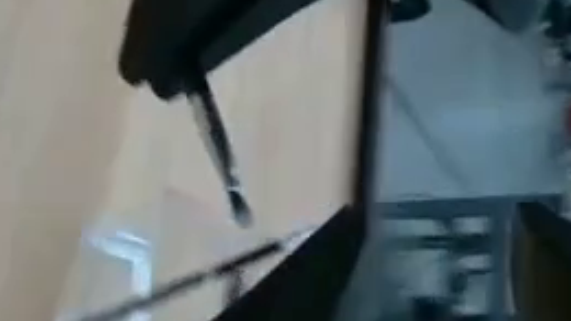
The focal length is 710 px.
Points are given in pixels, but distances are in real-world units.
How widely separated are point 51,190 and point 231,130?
17.0cm

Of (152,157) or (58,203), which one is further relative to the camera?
(152,157)

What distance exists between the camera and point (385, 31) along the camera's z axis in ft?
2.596

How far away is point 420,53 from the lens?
4056 millimetres

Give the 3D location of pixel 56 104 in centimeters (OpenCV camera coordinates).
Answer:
(-10.9, -2.8, 36.0)

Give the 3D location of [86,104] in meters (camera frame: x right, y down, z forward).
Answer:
(-0.100, -0.029, 0.378)

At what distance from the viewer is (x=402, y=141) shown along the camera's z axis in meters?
3.702

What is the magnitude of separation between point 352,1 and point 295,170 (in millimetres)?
224

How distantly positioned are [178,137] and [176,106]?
1.9cm

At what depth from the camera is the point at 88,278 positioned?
380 mm

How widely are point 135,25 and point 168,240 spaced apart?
0.266 m

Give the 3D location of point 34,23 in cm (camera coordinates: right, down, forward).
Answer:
(-11.6, -6.5, 34.7)

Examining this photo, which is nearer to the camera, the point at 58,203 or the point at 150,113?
the point at 58,203

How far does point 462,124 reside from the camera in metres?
4.369

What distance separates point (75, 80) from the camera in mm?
372

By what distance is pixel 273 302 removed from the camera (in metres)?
0.075

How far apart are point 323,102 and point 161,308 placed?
28.1cm

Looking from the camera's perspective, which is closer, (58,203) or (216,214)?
(58,203)

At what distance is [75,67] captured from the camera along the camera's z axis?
37.2 cm

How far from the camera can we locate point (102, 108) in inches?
15.29

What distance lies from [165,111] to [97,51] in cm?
6.5
